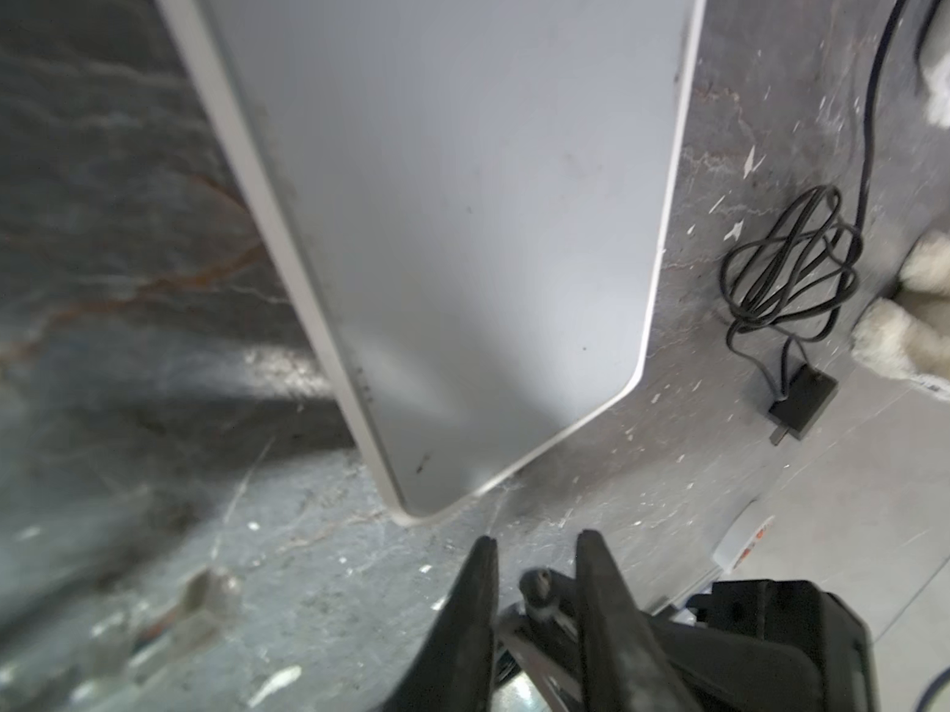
the black adapter located at (792,413) side relative to gripper (left/right): right
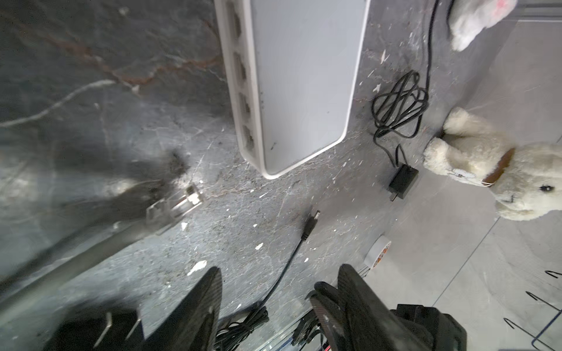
the black adapter located at (404,178) side relative to gripper (left/right): right
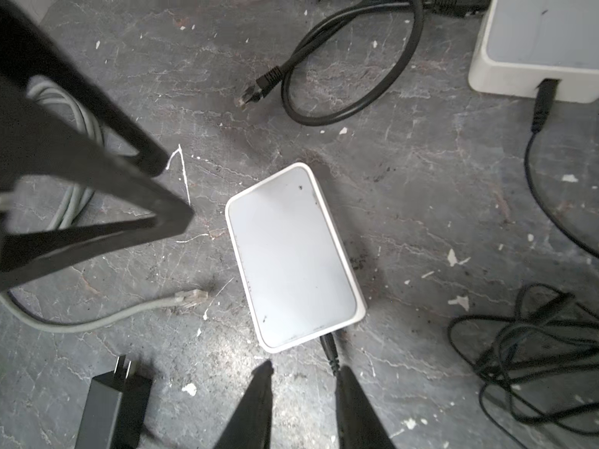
the plug located at (109,433) side relative to gripper (left/right): left
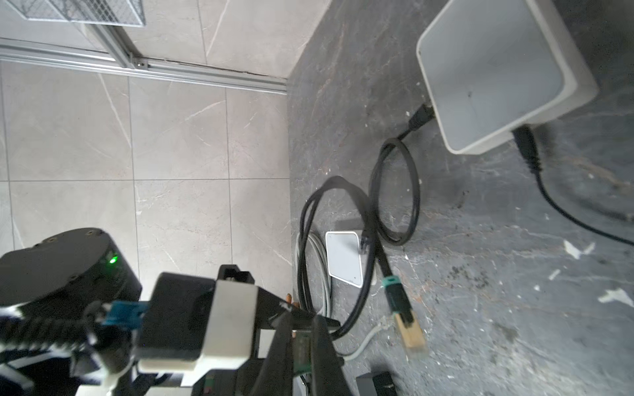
the black power lead located at (522,134) side relative to gripper (left/right): right
